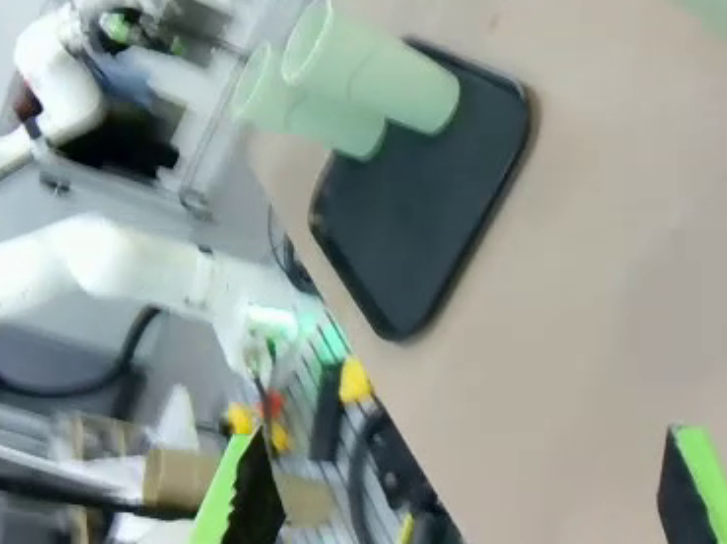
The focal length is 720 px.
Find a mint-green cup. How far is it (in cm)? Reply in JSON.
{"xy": [337, 56], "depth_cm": 60.8}
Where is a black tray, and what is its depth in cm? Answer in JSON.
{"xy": [398, 219], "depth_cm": 71.1}
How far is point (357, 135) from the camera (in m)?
0.789
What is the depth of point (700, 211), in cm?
43.0
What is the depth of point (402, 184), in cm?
72.8
